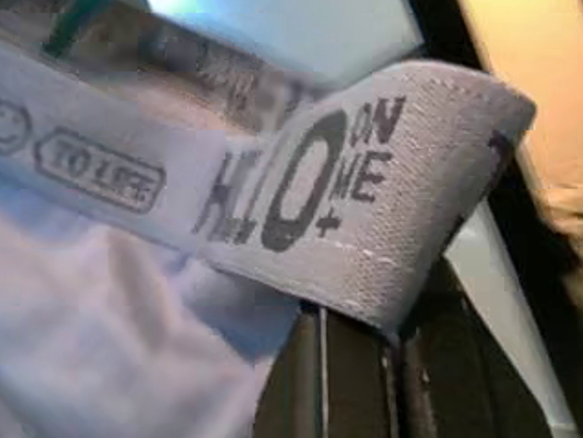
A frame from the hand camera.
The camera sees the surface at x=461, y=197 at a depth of 0.084 m.
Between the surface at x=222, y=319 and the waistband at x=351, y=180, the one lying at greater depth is the surface at x=222, y=319.
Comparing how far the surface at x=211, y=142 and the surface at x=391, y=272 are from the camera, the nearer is the surface at x=391, y=272.
